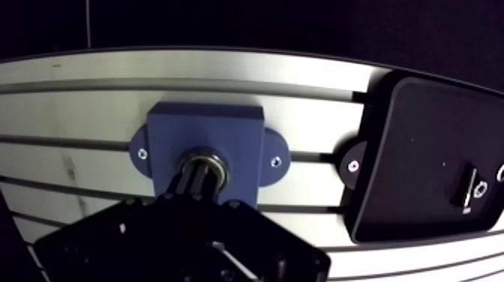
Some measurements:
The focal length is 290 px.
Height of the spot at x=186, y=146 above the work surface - 0.025 m.
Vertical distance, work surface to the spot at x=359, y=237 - 0.016 m.
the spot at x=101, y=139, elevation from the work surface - 0.000 m.
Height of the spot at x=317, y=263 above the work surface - 0.124 m.
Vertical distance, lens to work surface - 0.190 m.
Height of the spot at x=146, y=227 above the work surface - 0.109 m.
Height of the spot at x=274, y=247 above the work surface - 0.115 m.
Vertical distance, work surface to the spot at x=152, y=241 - 0.117 m.
